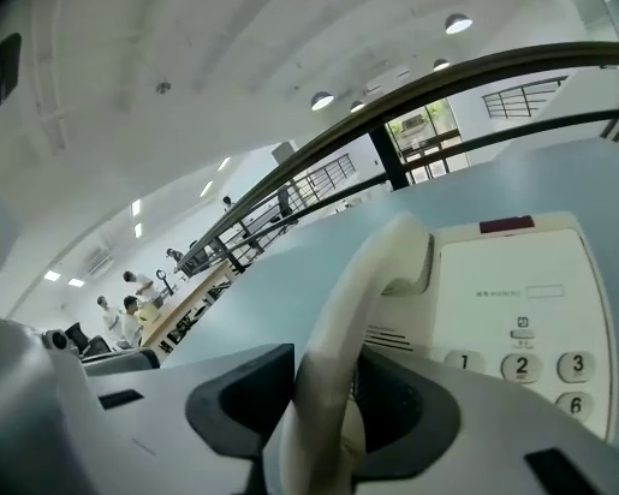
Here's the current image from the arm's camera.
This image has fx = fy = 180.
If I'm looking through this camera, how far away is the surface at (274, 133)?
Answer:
~4.48 m
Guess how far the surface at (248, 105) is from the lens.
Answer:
~3.67 m
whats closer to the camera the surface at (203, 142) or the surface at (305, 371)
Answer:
the surface at (305, 371)
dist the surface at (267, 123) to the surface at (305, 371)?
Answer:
~5.40 m
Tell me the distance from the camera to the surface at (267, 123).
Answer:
~4.22 m
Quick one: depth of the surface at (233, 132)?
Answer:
~3.64 m
